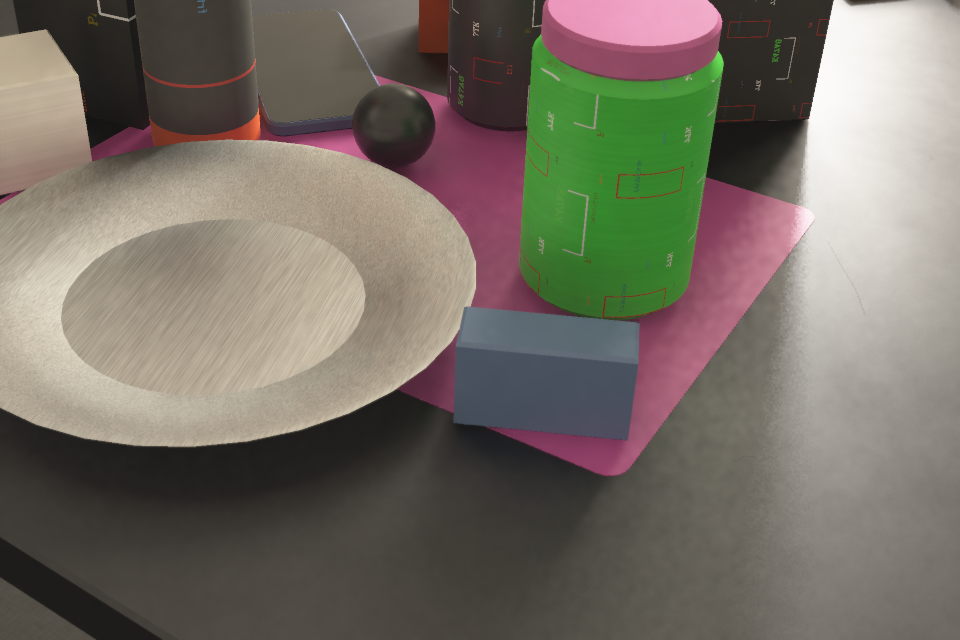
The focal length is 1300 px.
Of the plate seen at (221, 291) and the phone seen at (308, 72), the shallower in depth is the plate.
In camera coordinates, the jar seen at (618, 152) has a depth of 0.520 m.
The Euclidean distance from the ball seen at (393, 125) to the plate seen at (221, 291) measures 0.131 m.
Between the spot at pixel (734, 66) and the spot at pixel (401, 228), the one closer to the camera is the spot at pixel (401, 228).
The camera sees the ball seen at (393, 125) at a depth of 0.649 m.
